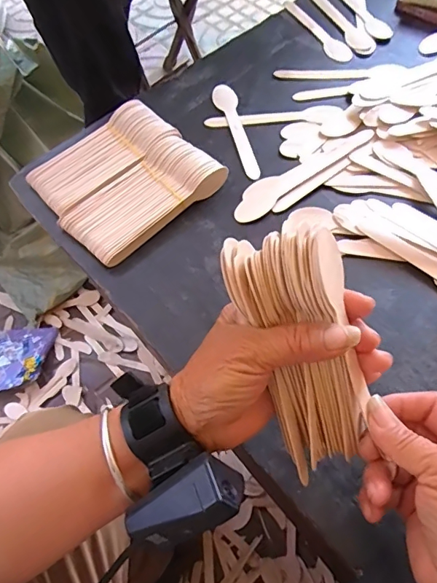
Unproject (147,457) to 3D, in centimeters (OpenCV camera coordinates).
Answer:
(-4.4, 10.4, 27.6)

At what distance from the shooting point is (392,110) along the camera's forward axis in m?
0.527

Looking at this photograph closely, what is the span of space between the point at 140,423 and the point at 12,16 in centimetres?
177.6

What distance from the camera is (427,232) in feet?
1.450

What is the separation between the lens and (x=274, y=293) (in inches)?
10.19

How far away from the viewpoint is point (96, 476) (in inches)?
10.88

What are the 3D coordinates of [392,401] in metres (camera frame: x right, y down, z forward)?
(0.112, 0.071, 0.289)

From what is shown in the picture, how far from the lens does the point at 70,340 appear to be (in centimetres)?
94.4

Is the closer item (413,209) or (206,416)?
(206,416)

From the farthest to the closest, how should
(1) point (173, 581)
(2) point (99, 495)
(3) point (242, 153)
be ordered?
1. (1) point (173, 581)
2. (3) point (242, 153)
3. (2) point (99, 495)

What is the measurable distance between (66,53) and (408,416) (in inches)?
24.29

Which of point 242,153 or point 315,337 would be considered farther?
point 242,153

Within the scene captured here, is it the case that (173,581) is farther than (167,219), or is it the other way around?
(173,581)

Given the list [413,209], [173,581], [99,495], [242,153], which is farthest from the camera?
[173,581]

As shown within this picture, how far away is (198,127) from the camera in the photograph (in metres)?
0.561

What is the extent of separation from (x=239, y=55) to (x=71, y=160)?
0.278m

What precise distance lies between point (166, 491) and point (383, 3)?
2.405ft

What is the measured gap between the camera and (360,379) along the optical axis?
0.915 ft

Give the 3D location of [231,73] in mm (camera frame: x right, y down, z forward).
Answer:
(16, -283, 615)

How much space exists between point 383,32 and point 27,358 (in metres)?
0.827

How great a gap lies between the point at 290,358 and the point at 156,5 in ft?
5.619

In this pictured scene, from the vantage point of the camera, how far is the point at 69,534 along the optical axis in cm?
28.7

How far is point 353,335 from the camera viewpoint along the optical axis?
9.82 inches
